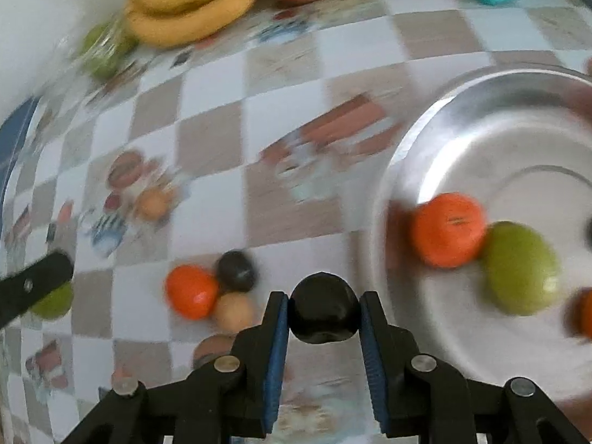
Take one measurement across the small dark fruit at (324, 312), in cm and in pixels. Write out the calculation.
Actual size ≈ 2.6 cm
Edge pixels: (324, 272), (324, 343)
Size in the image = 343 − 272 = 71 px
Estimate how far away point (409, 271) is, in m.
0.169
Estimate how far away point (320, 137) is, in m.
0.221
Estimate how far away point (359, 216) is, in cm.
19.8
